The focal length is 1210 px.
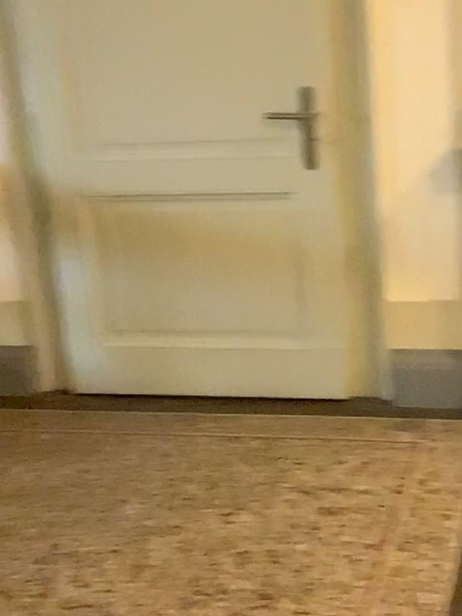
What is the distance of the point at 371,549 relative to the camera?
3126 millimetres

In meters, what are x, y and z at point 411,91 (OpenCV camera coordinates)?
(0.57, -0.68, 3.78)

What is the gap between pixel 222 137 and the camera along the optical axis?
3.96 metres

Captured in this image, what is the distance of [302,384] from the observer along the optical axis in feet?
13.7

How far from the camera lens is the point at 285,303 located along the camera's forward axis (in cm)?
409

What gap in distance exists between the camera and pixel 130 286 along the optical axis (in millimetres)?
4227

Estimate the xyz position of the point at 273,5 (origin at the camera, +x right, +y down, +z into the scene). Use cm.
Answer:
(14, -94, 378)

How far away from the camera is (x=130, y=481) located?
144 inches

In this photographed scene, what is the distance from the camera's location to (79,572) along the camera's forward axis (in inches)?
125

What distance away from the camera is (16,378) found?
14.7 feet

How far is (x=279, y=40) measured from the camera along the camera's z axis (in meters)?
3.81
